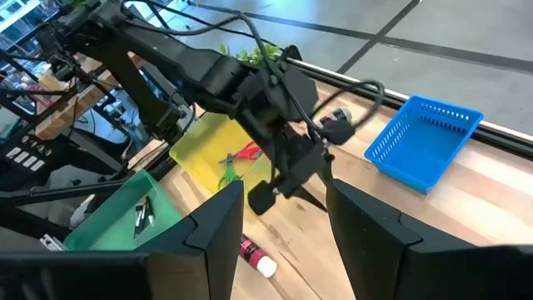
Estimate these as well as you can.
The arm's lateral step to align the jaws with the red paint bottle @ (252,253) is 3.2 centimetres to the left.
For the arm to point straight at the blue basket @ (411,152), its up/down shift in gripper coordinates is 12.0 centimetres down.
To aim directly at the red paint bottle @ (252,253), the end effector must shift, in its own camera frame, down.
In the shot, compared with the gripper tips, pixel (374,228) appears lower.
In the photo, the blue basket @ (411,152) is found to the right of the gripper.
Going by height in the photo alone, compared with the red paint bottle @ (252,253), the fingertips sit higher.
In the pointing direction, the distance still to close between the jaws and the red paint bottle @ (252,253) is 27.1 centimetres.
